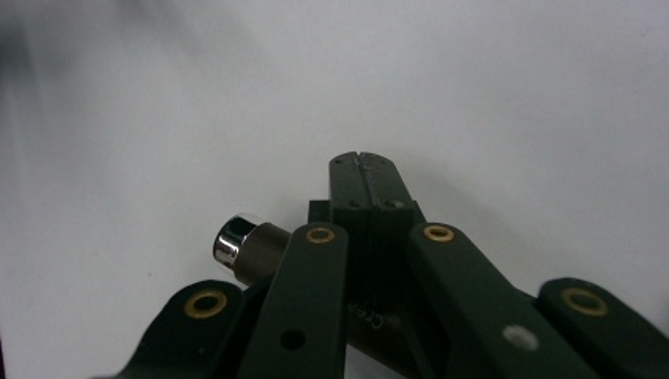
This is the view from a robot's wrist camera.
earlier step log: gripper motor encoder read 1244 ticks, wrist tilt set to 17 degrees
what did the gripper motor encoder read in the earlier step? 1244 ticks
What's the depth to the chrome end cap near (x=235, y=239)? 0.096 m.
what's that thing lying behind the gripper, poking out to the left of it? it's a dark cylindrical object with a shiny silver end.
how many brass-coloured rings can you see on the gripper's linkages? four brass rings
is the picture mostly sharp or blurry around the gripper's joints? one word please sharp
